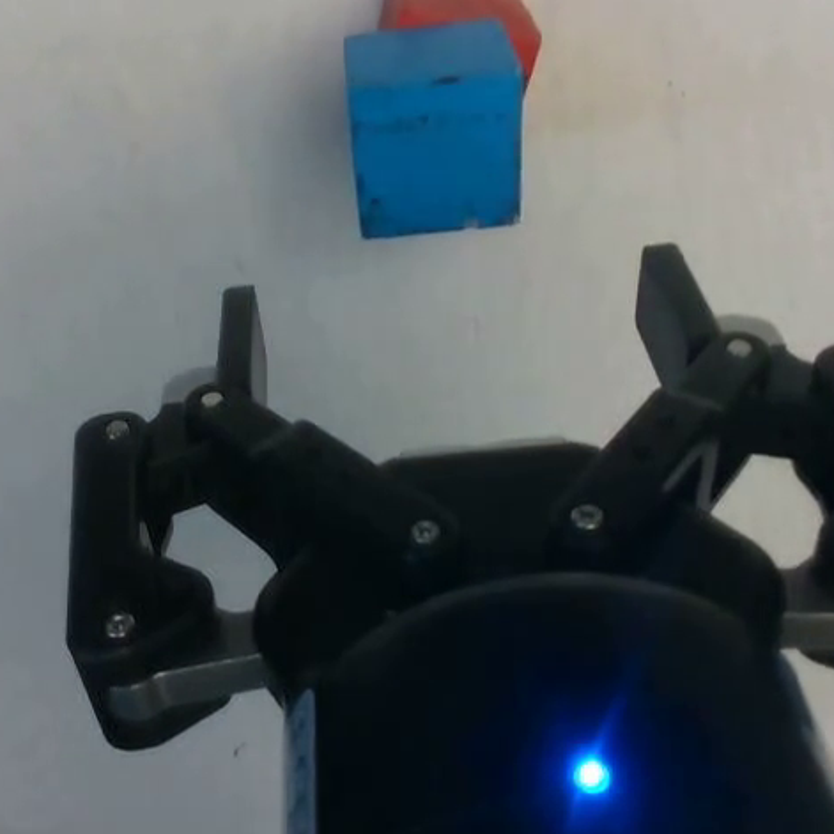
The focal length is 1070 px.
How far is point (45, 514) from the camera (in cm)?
52.4
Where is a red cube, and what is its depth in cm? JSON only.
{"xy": [530, 43], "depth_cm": 34.5}
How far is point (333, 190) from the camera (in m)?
0.427
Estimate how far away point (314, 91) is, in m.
0.404
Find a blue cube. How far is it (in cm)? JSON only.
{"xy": [434, 92], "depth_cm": 30.1}
